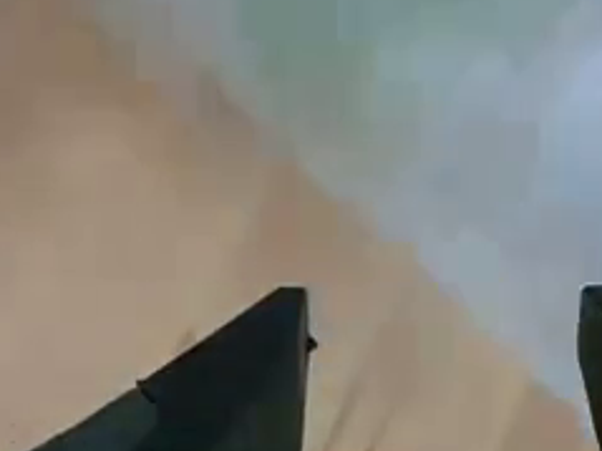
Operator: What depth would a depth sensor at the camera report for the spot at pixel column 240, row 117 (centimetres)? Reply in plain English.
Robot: Around 22.5cm.
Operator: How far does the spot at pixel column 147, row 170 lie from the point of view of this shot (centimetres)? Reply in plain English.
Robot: Around 21.7cm.
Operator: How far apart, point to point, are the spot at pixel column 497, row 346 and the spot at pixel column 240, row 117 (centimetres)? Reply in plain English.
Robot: About 9.4cm.
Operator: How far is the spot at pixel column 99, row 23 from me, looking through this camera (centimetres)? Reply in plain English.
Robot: Its depth is about 22.3cm.
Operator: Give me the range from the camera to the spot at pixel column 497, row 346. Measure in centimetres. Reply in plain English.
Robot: About 22.2cm from the camera.
